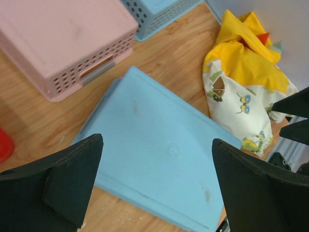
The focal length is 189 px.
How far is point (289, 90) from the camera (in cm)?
51.6
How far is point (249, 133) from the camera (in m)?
0.448
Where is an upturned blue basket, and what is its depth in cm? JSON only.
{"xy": [159, 145], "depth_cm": 30.9}
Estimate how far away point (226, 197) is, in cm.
11.6
